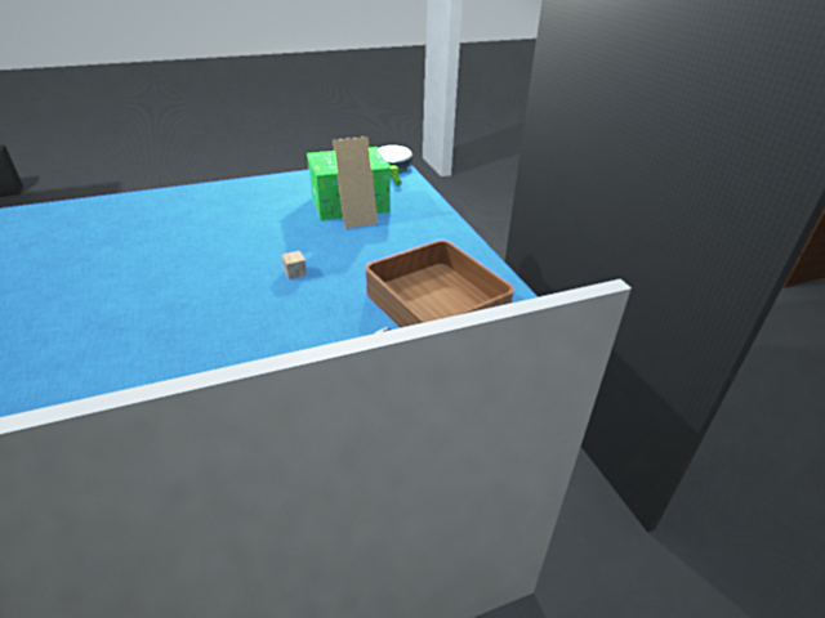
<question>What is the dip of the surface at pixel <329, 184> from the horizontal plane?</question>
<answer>approx. 90 degrees</answer>
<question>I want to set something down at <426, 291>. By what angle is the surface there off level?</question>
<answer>approx. 0 degrees</answer>
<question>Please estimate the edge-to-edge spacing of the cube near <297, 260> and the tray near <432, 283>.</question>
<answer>approx. 107 mm</answer>
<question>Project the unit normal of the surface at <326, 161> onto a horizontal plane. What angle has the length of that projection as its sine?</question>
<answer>approx. 0 degrees</answer>
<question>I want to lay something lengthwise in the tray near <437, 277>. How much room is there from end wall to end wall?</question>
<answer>approx. 165 mm</answer>
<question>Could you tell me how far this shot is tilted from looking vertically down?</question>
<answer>approx. 53 degrees</answer>
